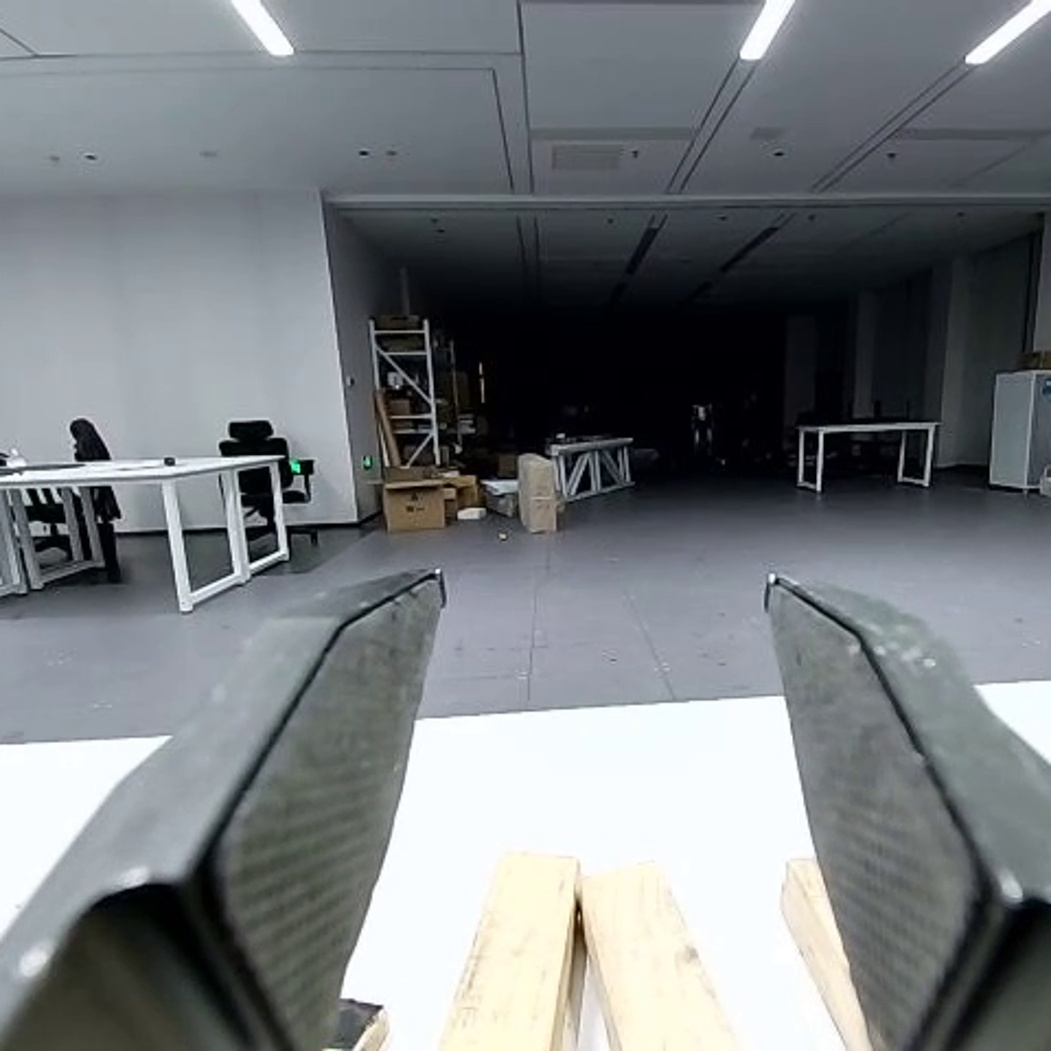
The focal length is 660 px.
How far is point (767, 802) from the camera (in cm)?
34.8
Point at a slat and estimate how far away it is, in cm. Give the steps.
Position in the image: (655, 990)
Edge pixels: (598, 978), (696, 954)
Apparent size = sqrt((696 - 598)^2 + (978 - 954)^2) = 101 px
True size: about 3.5 cm
Depth = focal length * true size / apparent size = 660 * 3.5 / 101 = 22.9 cm
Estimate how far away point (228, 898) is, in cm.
5.0
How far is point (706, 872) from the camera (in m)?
0.299
